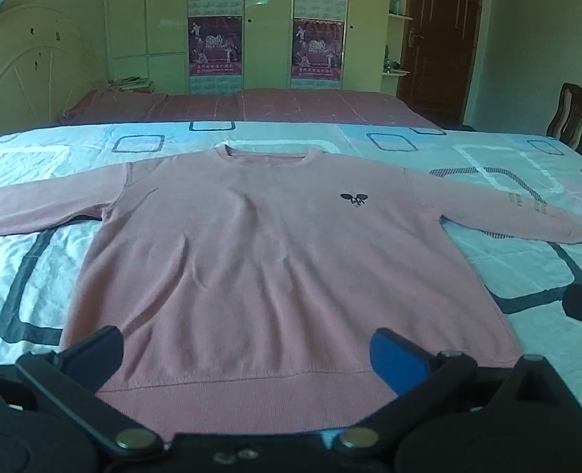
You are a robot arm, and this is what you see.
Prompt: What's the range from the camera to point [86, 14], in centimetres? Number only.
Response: 182.3

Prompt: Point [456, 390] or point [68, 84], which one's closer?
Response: point [456, 390]

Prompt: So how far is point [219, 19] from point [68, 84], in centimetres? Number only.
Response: 122.2

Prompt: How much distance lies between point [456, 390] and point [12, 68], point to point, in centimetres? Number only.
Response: 164.1

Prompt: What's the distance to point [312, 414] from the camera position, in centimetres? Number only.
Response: 28.7

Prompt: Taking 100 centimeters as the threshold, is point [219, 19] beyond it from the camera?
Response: Yes

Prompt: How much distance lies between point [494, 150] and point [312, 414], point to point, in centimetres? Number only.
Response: 87.6

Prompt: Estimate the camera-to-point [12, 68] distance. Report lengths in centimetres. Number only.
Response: 106.9

